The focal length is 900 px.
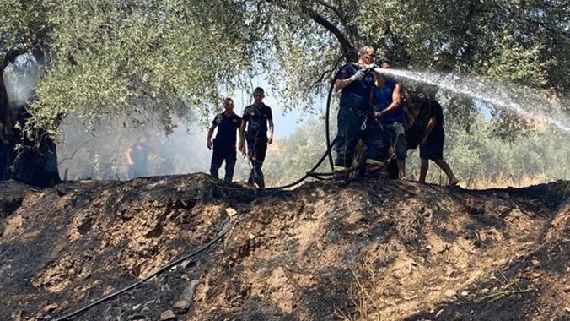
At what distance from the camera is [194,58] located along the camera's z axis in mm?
12160

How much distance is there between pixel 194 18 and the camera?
41.6 feet

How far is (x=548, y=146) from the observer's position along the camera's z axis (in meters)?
43.5

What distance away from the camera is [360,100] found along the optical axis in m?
10.5

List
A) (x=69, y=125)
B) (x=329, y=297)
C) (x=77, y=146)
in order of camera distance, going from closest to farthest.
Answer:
1. (x=329, y=297)
2. (x=69, y=125)
3. (x=77, y=146)

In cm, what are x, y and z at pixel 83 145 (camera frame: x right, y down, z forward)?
(-655, -48, 3107)

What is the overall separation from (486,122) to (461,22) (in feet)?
10.8

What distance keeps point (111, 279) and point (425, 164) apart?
4493 millimetres

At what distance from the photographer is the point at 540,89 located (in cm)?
1218

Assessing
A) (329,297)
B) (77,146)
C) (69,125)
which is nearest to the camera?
(329,297)

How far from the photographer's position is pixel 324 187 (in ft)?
34.2

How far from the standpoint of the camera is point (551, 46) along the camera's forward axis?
12.9m

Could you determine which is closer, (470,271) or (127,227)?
(470,271)

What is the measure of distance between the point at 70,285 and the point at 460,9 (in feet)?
20.1

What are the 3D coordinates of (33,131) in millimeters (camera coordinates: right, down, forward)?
(-4310, -501, 16457)

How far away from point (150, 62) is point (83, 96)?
1.32 metres

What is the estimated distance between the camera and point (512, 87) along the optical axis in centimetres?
1180

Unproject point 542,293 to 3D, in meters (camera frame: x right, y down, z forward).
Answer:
(2.11, 1.09, 7.19)

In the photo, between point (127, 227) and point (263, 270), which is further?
point (127, 227)

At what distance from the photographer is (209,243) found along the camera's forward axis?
10.6 m

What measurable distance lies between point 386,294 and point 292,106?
18.3ft

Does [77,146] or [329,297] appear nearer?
[329,297]

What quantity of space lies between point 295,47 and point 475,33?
8.11 feet
